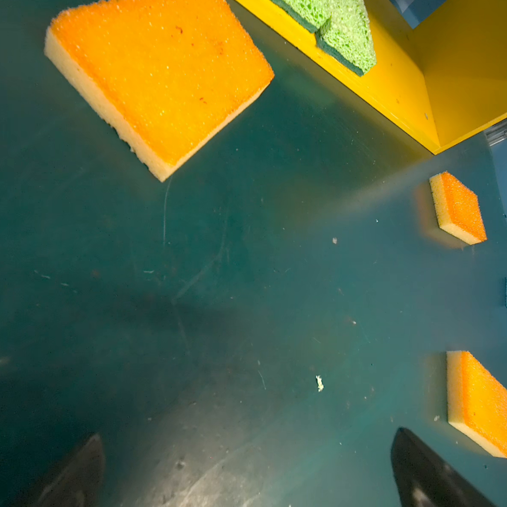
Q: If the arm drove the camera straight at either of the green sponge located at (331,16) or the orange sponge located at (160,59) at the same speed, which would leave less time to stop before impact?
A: the orange sponge
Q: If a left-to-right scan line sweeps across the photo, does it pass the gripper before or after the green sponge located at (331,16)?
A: before
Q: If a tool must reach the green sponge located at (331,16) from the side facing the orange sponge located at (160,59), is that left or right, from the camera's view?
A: left
